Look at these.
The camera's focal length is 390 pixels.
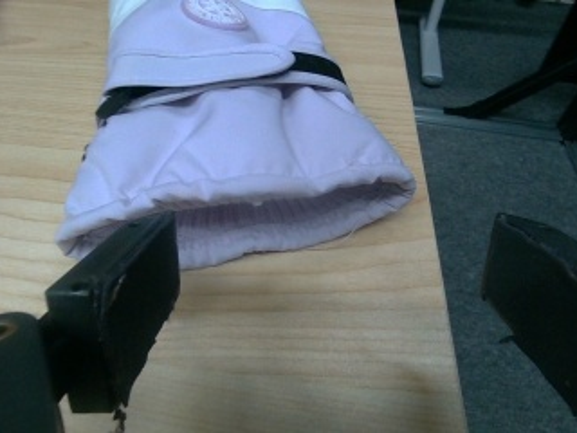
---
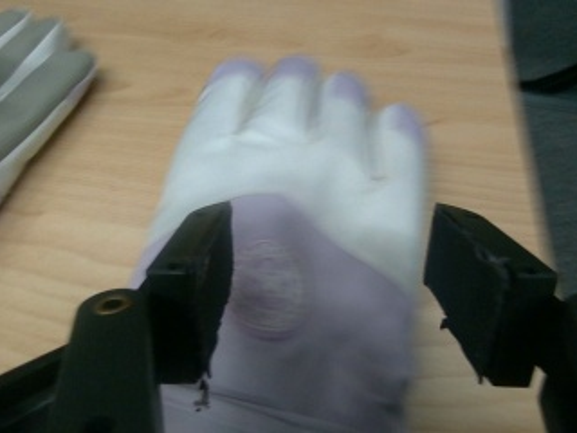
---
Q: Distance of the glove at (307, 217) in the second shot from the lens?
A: 11.9 centimetres.
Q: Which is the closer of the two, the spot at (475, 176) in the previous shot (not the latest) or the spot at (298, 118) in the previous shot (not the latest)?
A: The spot at (298, 118) in the previous shot (not the latest).
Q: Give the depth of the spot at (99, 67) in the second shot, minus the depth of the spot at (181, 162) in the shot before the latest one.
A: 12.5 centimetres.
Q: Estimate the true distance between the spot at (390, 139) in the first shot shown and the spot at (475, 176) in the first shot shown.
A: 99.9 centimetres.
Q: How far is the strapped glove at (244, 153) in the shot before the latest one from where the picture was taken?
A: 12.3 centimetres.
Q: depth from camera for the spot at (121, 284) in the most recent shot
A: 16.4 centimetres.
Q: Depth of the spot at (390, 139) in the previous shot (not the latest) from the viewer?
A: 18.8 centimetres.
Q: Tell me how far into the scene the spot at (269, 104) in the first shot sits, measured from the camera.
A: 13.8 centimetres.
